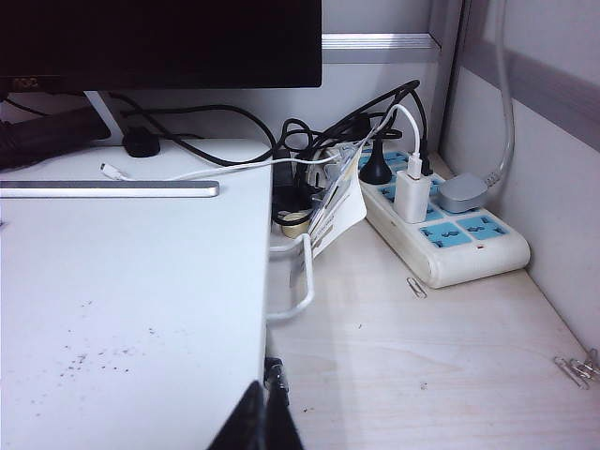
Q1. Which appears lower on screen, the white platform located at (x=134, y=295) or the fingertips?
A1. The fingertips

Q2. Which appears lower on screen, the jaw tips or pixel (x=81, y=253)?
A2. The jaw tips

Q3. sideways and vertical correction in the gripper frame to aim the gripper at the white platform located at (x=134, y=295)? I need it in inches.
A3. 4.1 in left; 4.0 in down

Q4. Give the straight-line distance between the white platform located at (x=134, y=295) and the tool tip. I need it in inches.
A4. Approximately 8.1 in

